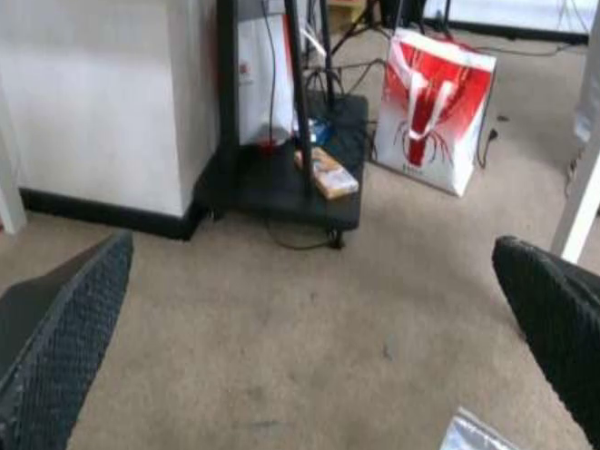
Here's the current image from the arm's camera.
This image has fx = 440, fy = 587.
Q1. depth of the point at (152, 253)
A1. About 103.3 centimeters from the camera.

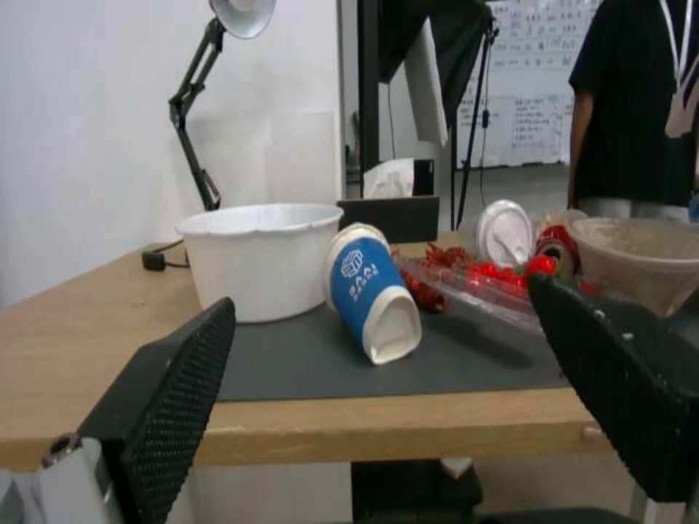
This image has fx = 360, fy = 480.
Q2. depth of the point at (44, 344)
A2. About 40.0 centimeters from the camera.

